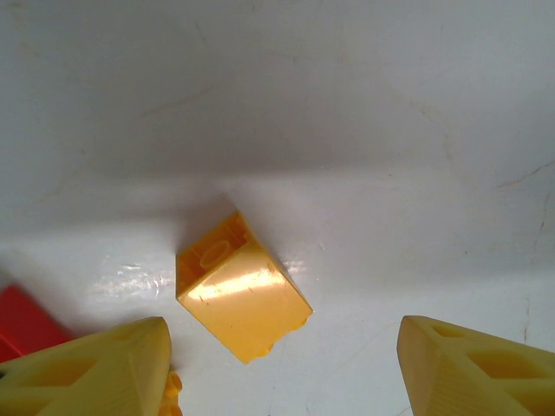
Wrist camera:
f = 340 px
**If the robot visits the skewed yellow brick at <243, 295> first and then the red brick at <26, 322>, which way does it travel between them, right or left? Answer in JSON.**
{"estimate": "left"}

**Hauling the red brick at <26, 322> over to the skewed yellow brick at <243, 295>, which side of the red brick at <26, 322> is the trailing side, left or right? Answer in JSON.**
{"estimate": "left"}

